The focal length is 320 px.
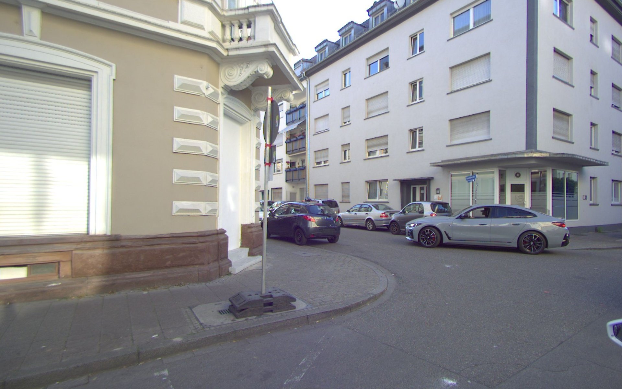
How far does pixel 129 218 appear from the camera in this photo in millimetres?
5316

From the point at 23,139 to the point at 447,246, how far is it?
34.7 feet

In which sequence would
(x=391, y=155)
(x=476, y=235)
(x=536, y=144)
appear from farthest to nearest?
(x=391, y=155) > (x=536, y=144) > (x=476, y=235)

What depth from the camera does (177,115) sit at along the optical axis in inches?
223

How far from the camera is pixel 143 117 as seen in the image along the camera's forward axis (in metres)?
5.40

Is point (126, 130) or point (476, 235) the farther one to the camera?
point (476, 235)

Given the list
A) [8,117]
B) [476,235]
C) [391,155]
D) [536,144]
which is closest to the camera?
[8,117]

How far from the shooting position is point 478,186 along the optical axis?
15.7m

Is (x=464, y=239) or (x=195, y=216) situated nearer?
(x=195, y=216)

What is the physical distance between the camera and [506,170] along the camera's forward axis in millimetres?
15416

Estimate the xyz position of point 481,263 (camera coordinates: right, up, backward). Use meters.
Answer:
(4.13, -1.56, -7.83)

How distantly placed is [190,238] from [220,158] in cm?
206

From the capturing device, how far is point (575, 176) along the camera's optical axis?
16.3m

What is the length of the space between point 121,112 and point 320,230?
7.07 meters

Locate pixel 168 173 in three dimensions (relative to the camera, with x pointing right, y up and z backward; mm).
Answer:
(-2538, 384, -5599)

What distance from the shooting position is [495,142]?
1492cm

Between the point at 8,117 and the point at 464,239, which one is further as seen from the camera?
the point at 464,239

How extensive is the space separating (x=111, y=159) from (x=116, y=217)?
90cm

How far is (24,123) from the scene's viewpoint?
4778mm

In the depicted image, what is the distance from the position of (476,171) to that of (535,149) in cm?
260

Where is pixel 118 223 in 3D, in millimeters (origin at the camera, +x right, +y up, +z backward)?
(-3187, -417, -5210)

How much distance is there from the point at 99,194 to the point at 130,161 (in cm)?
70

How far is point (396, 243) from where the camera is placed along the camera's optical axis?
10791 mm
